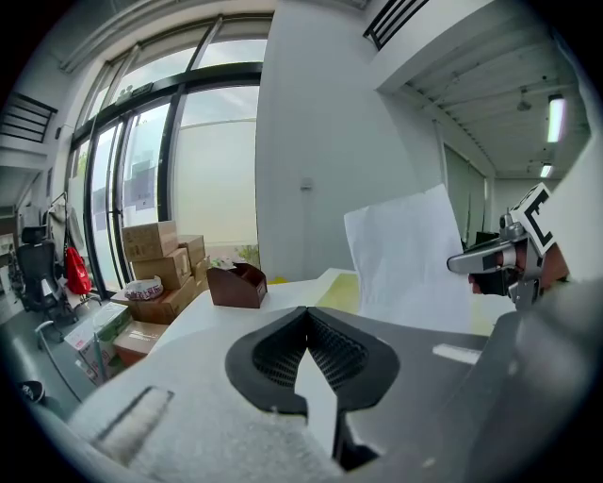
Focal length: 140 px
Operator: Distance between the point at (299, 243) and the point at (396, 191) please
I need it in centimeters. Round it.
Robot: That's roughly 108 centimeters.
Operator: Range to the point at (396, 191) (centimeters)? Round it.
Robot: Around 122 centimeters.
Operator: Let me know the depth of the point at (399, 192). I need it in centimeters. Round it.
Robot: Depth: 123 centimeters.
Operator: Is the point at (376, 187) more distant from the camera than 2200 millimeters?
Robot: nope
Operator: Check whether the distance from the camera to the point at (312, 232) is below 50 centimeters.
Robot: nope
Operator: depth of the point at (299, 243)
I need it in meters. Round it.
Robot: I'd estimate 1.08 meters.
